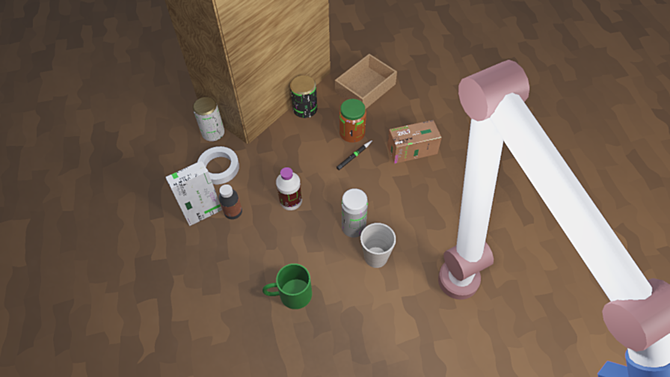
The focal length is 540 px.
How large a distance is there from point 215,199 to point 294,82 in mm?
409

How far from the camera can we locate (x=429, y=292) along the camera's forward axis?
1.301 meters

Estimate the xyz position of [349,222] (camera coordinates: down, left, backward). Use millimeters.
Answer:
(83, -36, -1317)

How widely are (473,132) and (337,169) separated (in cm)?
62.9

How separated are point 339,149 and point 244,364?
64.2 centimetres

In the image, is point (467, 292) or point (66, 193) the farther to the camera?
point (66, 193)

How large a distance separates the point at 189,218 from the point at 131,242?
0.163 m

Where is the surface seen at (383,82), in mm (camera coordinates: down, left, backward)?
(-315, -144, -1604)

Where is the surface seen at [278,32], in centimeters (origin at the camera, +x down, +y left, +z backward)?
(-39.8, 14.4, -137.5)

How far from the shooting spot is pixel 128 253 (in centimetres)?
136.6

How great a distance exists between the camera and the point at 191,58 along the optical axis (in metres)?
1.409

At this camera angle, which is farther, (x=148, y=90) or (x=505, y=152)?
(x=148, y=90)

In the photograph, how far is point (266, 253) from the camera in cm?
136.2

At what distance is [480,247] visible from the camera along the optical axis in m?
1.137

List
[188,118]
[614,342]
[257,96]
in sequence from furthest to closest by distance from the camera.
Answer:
[188,118] → [257,96] → [614,342]

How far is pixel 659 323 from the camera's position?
28.86 inches

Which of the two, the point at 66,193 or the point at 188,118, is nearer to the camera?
the point at 66,193

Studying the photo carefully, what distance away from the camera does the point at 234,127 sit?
5.029 feet

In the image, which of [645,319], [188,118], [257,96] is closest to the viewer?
[645,319]

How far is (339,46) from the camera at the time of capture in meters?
1.767

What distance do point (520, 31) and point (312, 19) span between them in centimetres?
75.9

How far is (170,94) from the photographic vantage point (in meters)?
1.660

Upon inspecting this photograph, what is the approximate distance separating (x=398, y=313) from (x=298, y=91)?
0.664 meters
